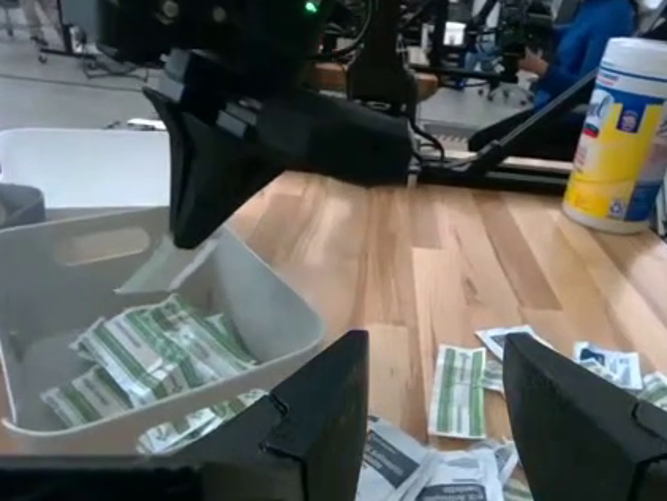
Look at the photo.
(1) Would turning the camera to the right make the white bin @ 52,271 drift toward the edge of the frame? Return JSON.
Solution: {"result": "yes"}
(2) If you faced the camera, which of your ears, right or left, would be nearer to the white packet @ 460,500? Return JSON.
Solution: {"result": "left"}
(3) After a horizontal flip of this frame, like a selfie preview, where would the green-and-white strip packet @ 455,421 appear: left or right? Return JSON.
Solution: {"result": "left"}
